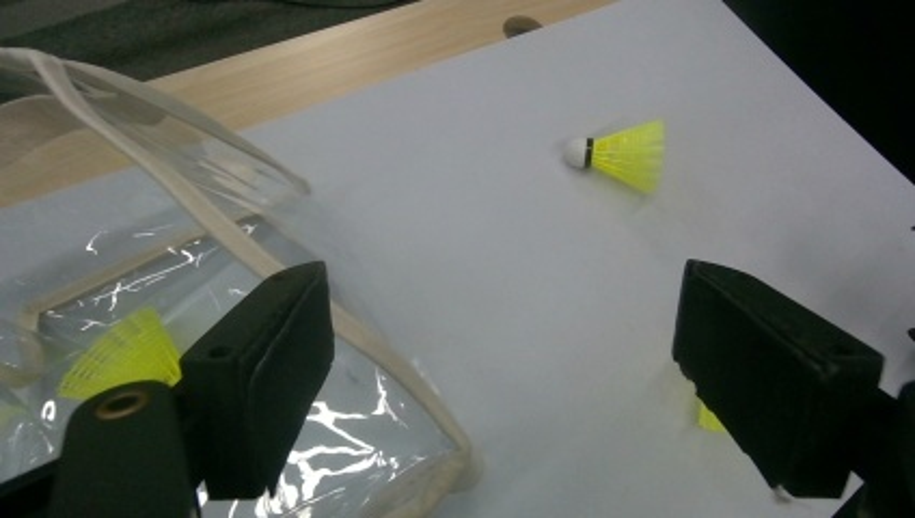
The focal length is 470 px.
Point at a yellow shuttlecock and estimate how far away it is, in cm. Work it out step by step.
Location: (624, 154)
Edges: (564, 157), (663, 157)
Size in pixels = 663 - 564 = 99 px
Real size ≈ 8.3 cm
Distance = focal length × real size / size in pixels = 470 × 8.3 / 99 = 39.4 cm
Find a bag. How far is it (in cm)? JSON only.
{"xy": [156, 240], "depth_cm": 33.8}
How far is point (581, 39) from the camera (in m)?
0.501
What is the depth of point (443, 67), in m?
0.452
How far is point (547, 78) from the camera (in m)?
0.470
